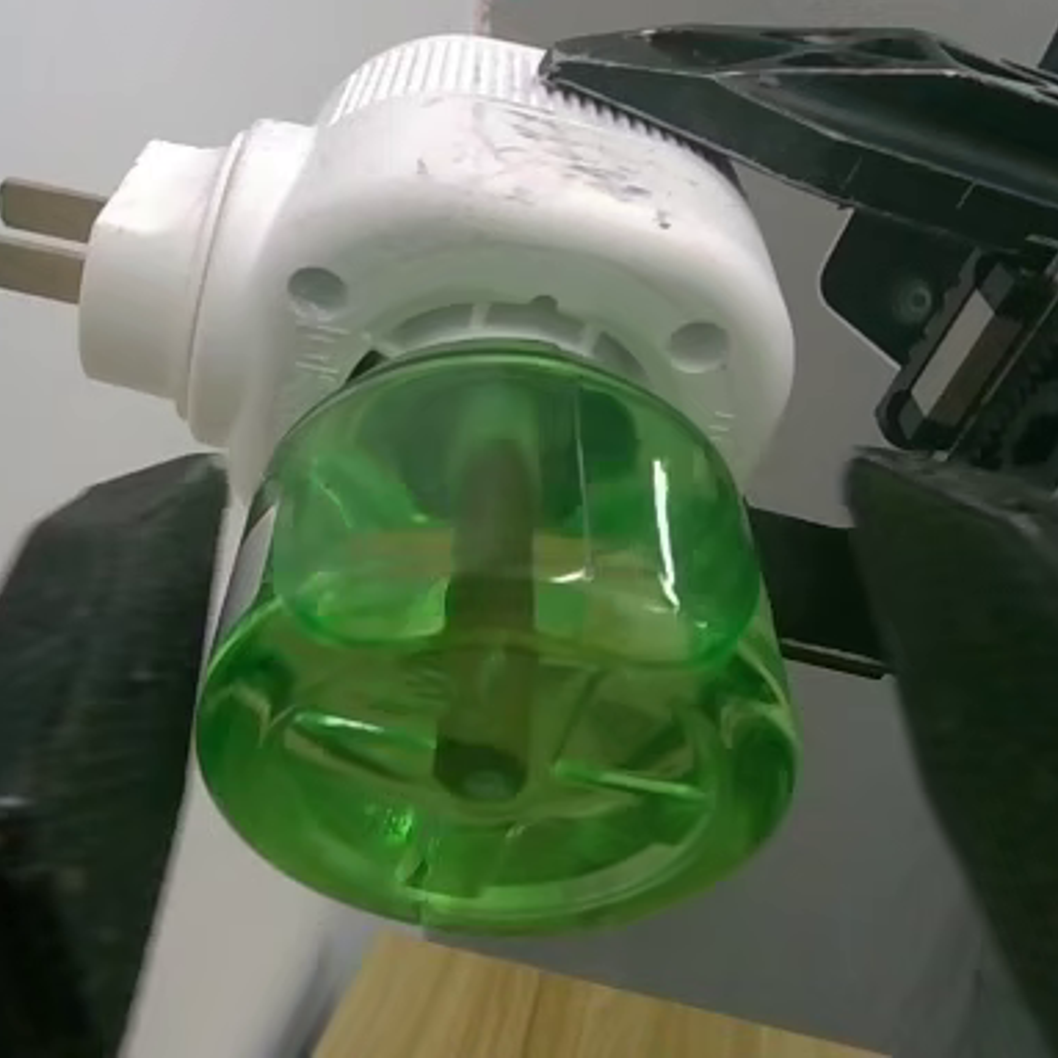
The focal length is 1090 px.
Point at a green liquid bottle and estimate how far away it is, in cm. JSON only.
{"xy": [495, 700], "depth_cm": 7.7}
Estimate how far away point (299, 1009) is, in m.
0.54
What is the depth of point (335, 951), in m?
0.58
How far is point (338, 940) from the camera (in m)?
0.59
